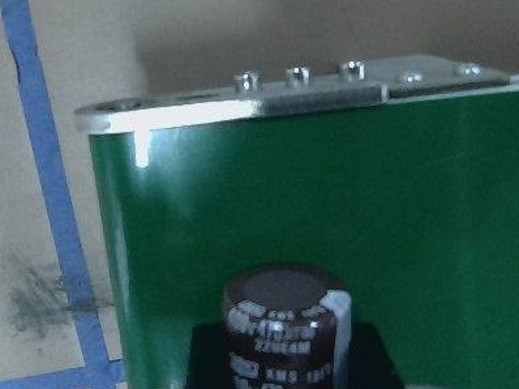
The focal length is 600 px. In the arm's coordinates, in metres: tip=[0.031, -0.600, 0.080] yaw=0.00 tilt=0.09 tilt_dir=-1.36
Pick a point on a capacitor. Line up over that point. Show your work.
Capacitor: at (286, 311)
Spot straight below the gripper: (282, 361)
Gap right in the picture ~ -0.001 m
Gap up in the picture ~ 0.023 m
Picture right, in the arm's axes = (cos(yaw), sin(yaw)) = (cos(0.00), sin(0.00)) = (1.000, 0.000)
Picture up, in the arm's axes = (-sin(yaw), cos(yaw)) = (0.000, 1.000)
Move = gap right * picture right + gap up * picture up = -0.001 * (1.000, 0.000) + 0.023 * (0.000, 1.000) = (-0.001, 0.023) m
Goal = tip + move = (0.031, -0.600) + (-0.001, 0.023) = (0.030, -0.577) m
Length of the move = sqrt((-0.001)**2 + 0.023**2) = 0.023 m
Lined up before moving (within 0.02 m)? 0.023 >= 0.02, so no
